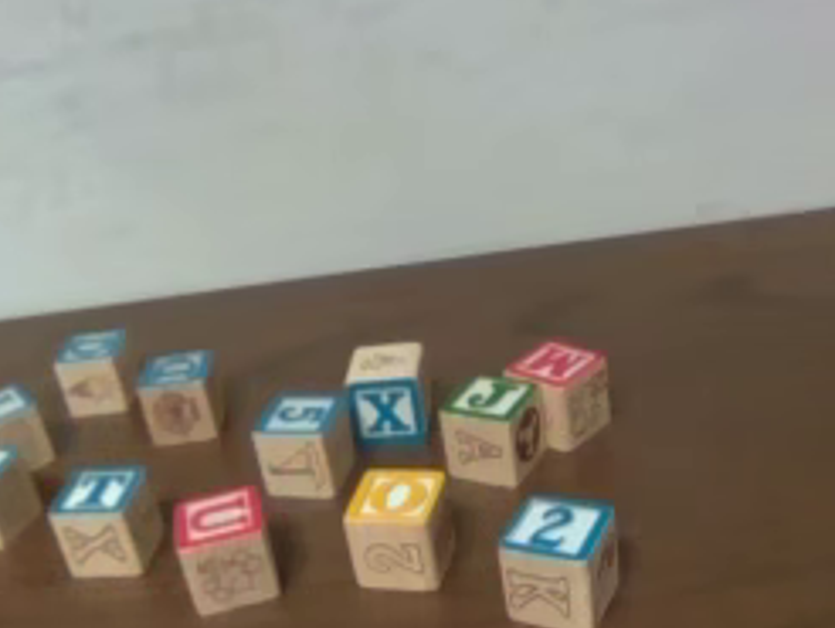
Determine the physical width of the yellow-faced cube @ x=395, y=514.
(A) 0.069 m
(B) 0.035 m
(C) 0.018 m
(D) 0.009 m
B
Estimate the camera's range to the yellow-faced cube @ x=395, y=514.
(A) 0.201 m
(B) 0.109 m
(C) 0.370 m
C
